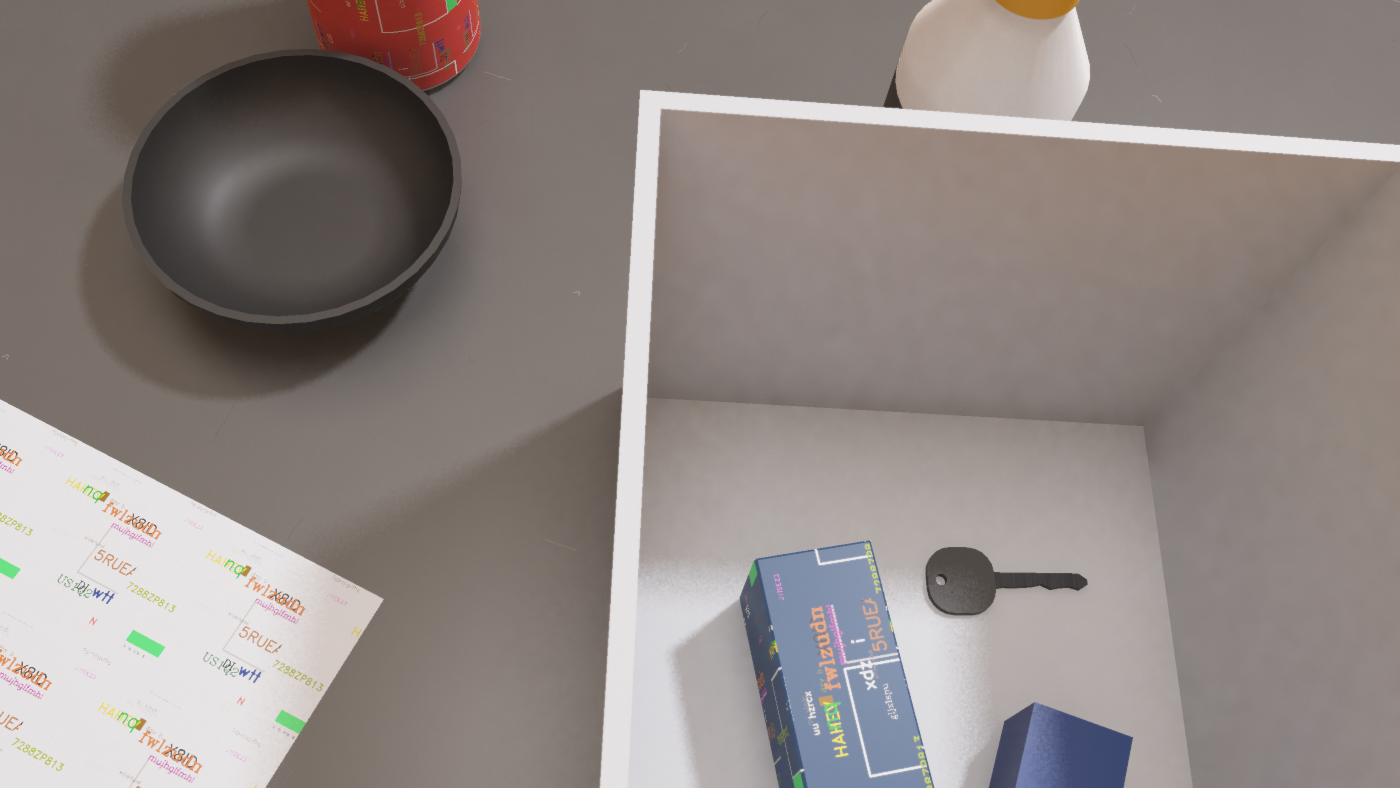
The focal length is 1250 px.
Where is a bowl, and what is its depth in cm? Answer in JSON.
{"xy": [293, 190], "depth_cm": 48.2}
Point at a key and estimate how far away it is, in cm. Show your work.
Pixel: (981, 581)
Edges: (926, 581), (1086, 581)
Span in pixels = 1086 - 926 = 160 px
Real span ≈ 5.7 cm
Depth = focal length * real span / span in pixels = 1250 * 5.7 / 160 = 44.5 cm
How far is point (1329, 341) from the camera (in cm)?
34.8
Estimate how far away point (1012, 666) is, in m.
0.426
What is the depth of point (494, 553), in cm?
43.1
